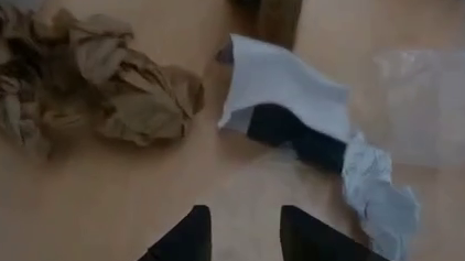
How far laterally do the gripper fingers have to travel to be aligned with the crumpled brown wad at (82,71)? Answer: 0.062 m to the left
In the wrist camera image, does the gripper need to move up or down to point straight at the crumpled brown wad at (82,71)? Answer: up
How far forward along the gripper's axis does the crumpled brown wad at (82,71) sit relative to the gripper's fingertips? Answer: 0.045 m
